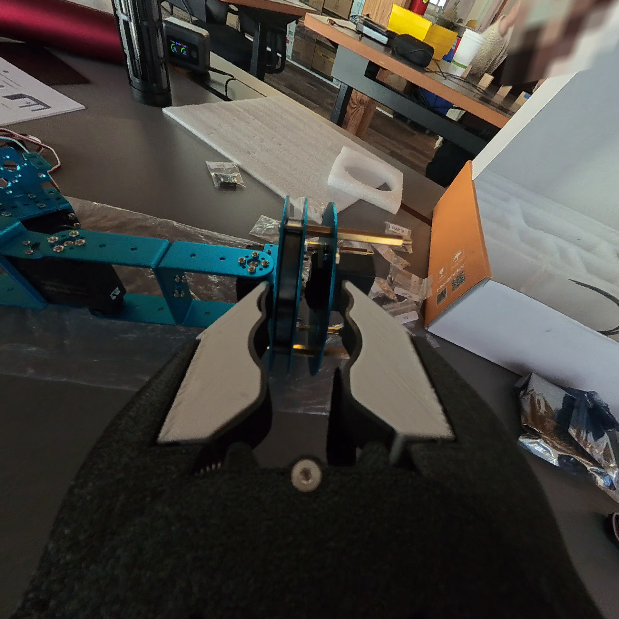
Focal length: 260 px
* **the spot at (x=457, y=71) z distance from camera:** 43.0 in
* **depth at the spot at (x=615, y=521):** 8.0 in
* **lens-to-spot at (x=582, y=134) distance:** 12.4 in
